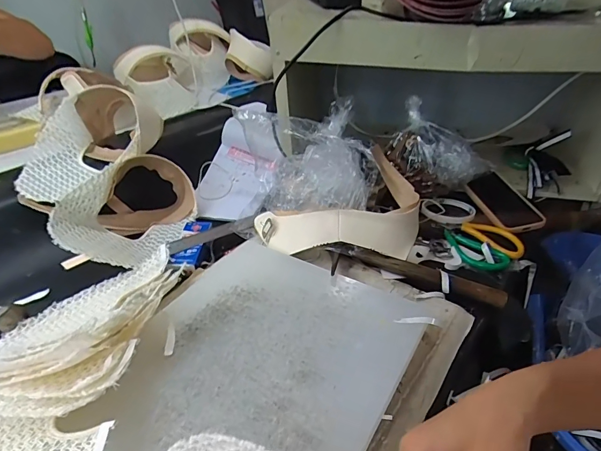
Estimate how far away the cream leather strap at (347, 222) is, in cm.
57.7
